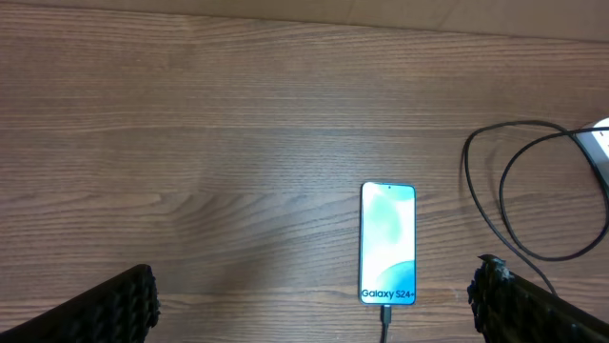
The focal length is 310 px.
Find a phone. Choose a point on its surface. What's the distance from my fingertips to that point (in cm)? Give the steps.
Where the fingertips would meet: pixel (302, 281), depth: about 9.5 cm
Phone: pixel (387, 246), depth: about 41.0 cm
Ahead = object depth - fingertip depth = 41.0 - 9.5 = 31.5 cm
Right of the fingertips: about 11.0 cm
Down from the fingertips: about 6.5 cm
Straight-line distance = sqrt(ahead^2 + right^2 + down^2) = sqrt(31.5^2 + 11.0^2 + 6.5^2) = 34.0 cm
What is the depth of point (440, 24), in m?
0.47
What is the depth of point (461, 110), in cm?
46.4
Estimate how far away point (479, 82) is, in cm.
47.6
